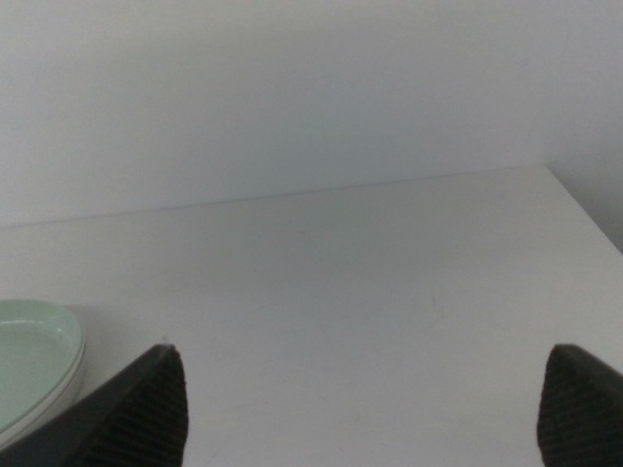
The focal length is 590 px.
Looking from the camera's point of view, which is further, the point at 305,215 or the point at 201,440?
the point at 305,215

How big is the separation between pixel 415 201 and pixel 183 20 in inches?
11.30

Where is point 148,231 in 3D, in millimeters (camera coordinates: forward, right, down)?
(615, -169, -2)

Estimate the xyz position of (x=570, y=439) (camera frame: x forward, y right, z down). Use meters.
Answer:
(0.105, 0.047, 0.037)

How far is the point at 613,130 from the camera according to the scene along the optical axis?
613 millimetres

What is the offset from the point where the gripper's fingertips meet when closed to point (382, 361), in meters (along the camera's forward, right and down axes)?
(0.263, 0.036, 0.051)

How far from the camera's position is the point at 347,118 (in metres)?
0.608

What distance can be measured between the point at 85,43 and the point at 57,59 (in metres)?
0.033

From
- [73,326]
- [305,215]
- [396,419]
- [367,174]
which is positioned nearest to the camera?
[396,419]

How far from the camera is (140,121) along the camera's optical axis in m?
0.610

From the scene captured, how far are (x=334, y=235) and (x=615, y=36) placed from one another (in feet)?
1.105

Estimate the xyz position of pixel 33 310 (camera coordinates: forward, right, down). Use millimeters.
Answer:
(468, -219, 61)

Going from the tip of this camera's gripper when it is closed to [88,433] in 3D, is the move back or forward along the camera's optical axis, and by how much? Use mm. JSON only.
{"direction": "back", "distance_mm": 36}

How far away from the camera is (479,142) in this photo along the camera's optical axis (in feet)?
2.035

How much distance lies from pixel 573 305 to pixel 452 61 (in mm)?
283

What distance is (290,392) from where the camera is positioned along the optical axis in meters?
0.366

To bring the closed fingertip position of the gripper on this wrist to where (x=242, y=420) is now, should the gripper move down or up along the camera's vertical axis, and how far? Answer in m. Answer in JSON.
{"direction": "down", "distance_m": 0.079}

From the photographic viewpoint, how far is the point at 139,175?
0.638 meters

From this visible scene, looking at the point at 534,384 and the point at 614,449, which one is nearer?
the point at 614,449

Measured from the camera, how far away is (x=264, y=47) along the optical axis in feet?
1.886

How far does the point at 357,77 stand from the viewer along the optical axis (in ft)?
1.931

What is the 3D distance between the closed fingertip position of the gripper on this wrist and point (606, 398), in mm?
46

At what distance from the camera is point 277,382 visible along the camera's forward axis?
377mm

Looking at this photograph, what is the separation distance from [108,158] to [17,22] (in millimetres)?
150

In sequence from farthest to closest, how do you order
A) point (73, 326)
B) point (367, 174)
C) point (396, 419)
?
point (367, 174) > point (73, 326) > point (396, 419)

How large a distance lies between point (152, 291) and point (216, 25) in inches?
10.24

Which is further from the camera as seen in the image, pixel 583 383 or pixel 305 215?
pixel 305 215
